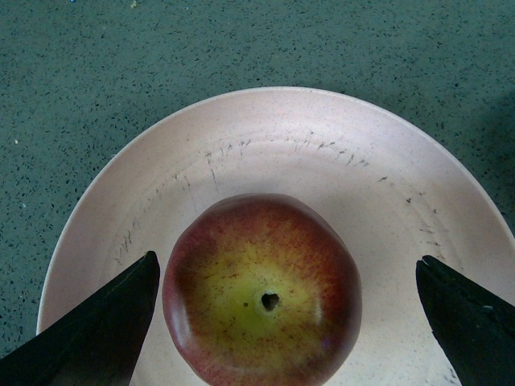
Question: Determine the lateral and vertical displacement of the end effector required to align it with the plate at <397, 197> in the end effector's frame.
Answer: right: 7.1 cm and down: 2.0 cm

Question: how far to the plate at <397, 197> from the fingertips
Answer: 10.8 cm

